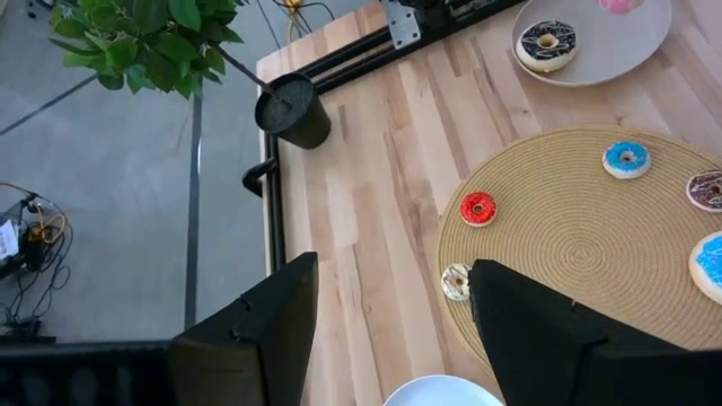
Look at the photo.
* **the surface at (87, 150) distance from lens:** 282.8 centimetres
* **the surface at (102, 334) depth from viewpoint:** 202.8 centimetres
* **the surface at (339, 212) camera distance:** 62.1 centimetres
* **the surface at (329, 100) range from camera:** 71.9 centimetres
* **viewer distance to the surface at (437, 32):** 65.0 centimetres
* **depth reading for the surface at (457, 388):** 44.8 centimetres
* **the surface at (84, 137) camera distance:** 291.7 centimetres
